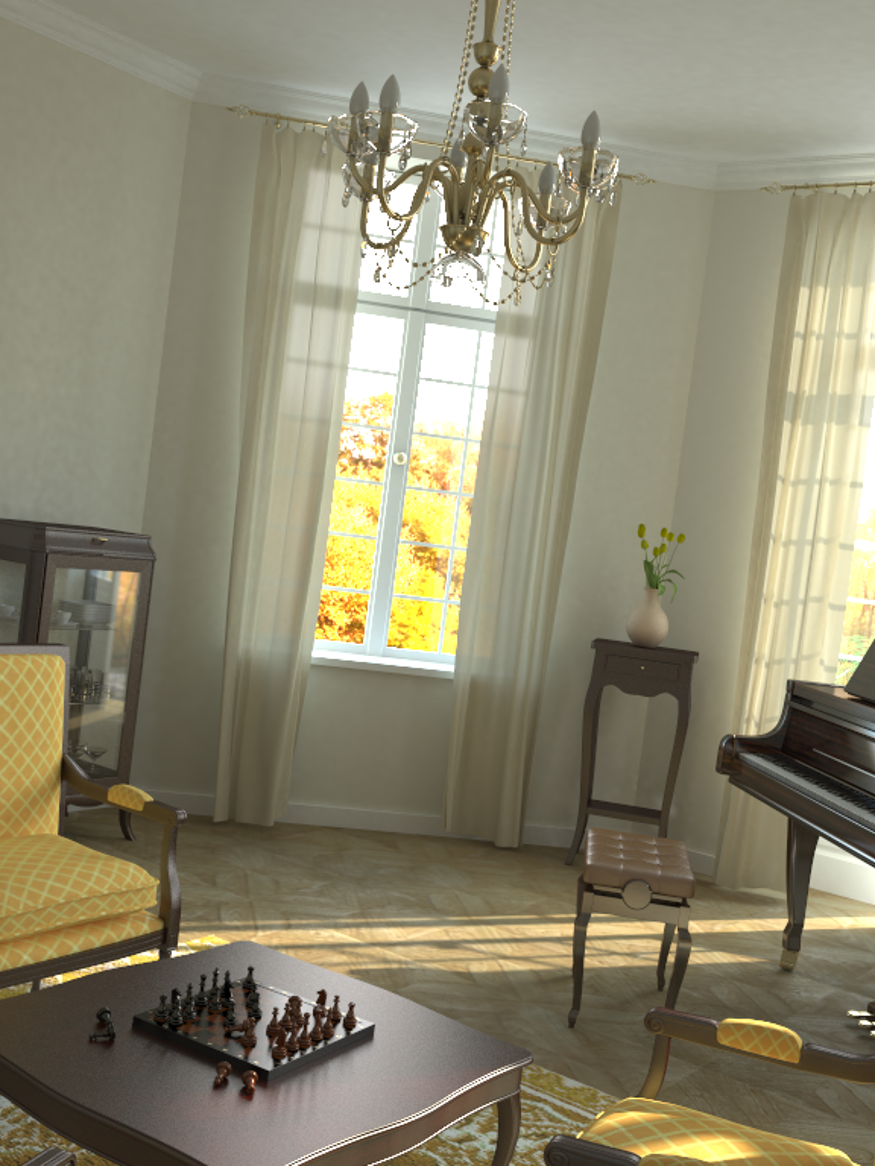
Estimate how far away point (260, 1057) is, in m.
2.821
